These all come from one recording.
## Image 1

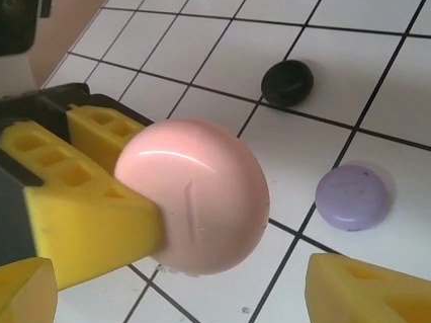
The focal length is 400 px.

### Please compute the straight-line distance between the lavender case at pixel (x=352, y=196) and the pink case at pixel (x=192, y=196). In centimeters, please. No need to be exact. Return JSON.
{"value_cm": 21}

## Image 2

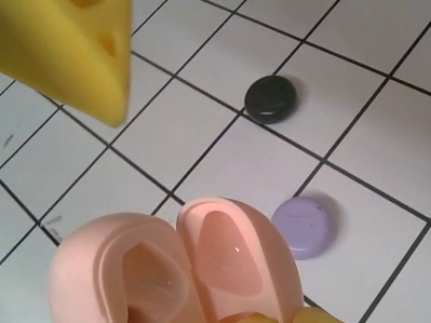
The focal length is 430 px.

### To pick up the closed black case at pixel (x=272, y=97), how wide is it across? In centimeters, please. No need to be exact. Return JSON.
{"value_cm": 5}

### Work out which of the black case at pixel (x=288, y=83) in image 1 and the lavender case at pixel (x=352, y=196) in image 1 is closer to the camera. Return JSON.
{"value": "lavender case"}

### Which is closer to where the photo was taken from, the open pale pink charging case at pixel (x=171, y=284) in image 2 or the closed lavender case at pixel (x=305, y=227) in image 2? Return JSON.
{"value": "open pale pink charging case"}

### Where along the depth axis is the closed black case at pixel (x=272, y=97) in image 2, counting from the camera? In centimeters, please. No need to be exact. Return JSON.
{"value_cm": 38}

